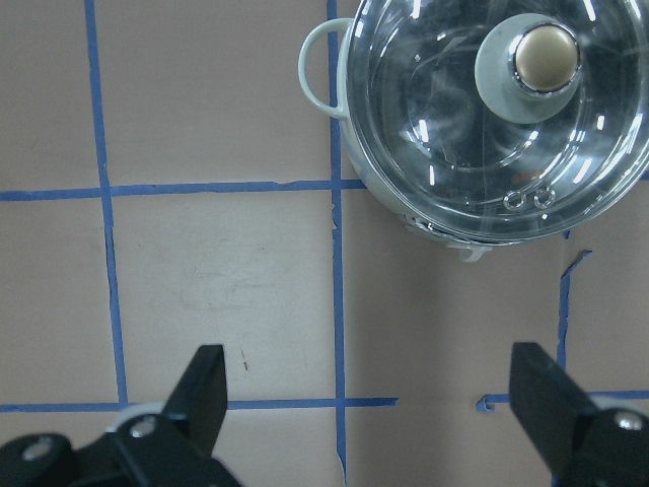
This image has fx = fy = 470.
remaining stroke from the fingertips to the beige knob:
15.1 cm
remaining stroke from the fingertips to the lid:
17.3 cm
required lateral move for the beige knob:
right
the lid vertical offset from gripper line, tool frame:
9.0 cm up
